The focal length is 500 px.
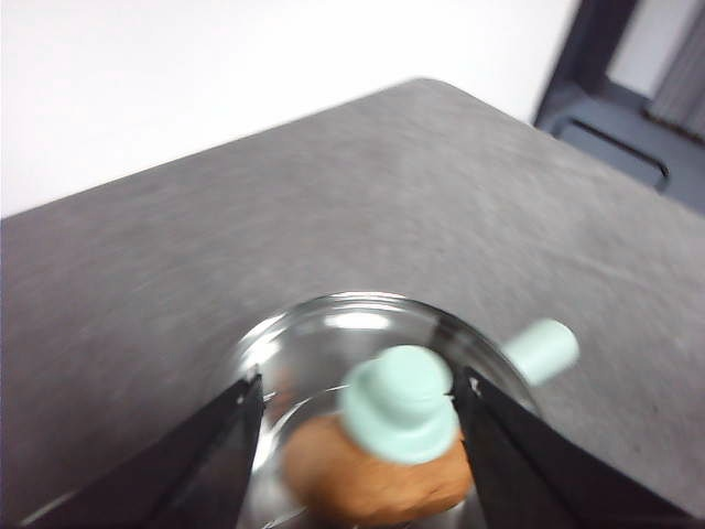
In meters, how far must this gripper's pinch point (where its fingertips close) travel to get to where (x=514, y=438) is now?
0.045

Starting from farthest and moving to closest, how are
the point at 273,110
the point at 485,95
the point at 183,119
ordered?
1. the point at 485,95
2. the point at 273,110
3. the point at 183,119

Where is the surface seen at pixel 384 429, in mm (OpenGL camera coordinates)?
(10, -65, -199)

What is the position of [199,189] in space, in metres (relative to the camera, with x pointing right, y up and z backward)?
(-0.173, 0.082, -0.539)

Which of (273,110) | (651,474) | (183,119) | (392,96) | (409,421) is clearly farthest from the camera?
(392,96)

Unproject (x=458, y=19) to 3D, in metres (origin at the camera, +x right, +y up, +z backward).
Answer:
(0.168, 0.421, -0.860)

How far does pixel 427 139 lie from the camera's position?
709mm

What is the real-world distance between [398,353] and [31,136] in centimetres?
41.9

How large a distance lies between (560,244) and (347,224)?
10.03 inches

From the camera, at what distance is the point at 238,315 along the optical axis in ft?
1.410

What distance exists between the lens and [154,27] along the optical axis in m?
0.472

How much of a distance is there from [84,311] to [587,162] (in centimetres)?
68.2

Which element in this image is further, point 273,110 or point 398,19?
point 398,19

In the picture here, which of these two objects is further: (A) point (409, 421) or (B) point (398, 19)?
(B) point (398, 19)

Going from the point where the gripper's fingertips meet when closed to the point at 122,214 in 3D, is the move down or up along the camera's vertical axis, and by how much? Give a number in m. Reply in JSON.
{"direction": "up", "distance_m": 0.079}

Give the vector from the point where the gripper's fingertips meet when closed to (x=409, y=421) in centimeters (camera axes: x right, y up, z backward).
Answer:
(1.8, -3.1, -7.2)

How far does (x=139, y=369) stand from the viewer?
1.236 feet

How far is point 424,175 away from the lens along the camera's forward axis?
0.642 metres

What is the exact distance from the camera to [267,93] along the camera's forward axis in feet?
2.041

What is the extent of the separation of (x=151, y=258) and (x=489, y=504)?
1.379 feet

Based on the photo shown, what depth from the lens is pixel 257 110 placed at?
2.049 ft

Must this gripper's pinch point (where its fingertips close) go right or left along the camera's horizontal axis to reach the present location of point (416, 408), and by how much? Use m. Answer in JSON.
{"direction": "right", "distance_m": 0.020}

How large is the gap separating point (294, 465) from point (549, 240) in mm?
456

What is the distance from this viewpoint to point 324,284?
475 millimetres

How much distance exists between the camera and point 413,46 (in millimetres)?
804

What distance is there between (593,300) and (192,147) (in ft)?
1.566

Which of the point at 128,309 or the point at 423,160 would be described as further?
the point at 423,160
